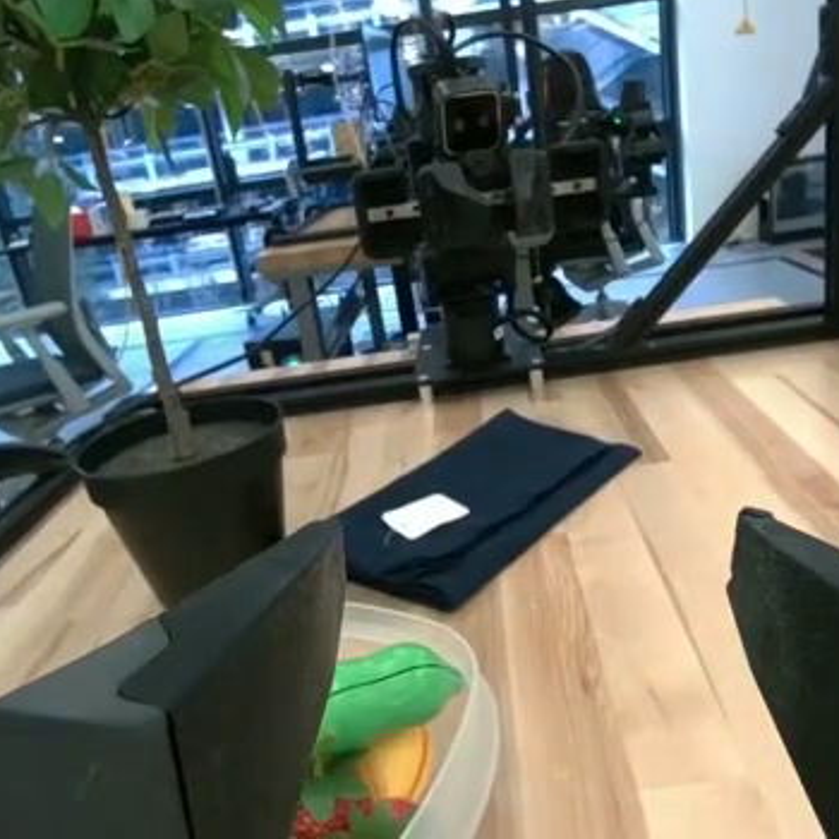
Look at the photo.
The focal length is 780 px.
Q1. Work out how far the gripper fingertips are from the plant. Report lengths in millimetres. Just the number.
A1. 388

